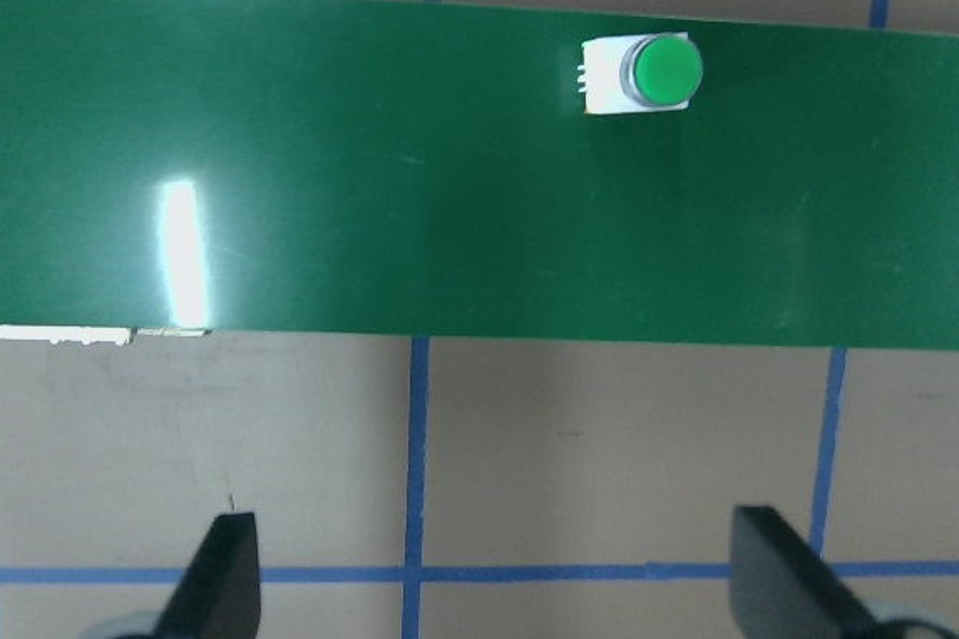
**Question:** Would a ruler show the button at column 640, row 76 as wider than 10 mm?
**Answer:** yes

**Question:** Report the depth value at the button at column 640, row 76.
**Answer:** Close to 0.322 m.

